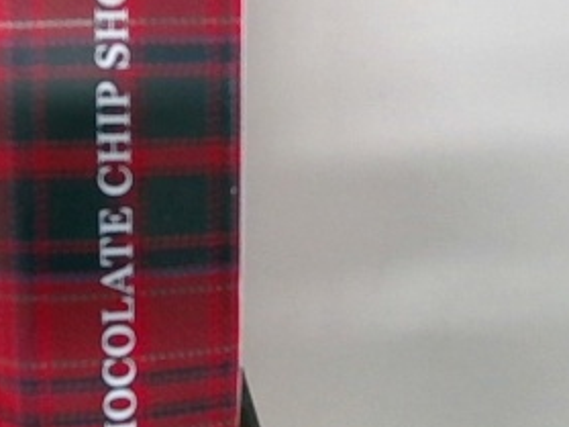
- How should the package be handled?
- Grip it gently by its sides, since the contents may be crumbly and the packaging could get crushed.
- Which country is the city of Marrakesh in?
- Marrakesh is in Morocco.
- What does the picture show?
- It shows a close-up of a tartan-patterned package with chocolate chip wording, against a plain pale grey surface.
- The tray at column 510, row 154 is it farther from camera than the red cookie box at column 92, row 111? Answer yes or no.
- Yes
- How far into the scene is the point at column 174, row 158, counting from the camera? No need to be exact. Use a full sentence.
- From the lens, the point at column 174, row 158 is about 95 millimeters away.
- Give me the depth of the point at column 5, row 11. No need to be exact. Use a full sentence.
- Looking through the camera, the point at column 5, row 11 is about 85 millimeters away.
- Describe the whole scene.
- A red and dark green tartan package with white lettering running up its side fills the left of the view. The rest is a plain, slightly blurry pale grey surface. A small dark shape shows at the bottom, beside the package's edge.
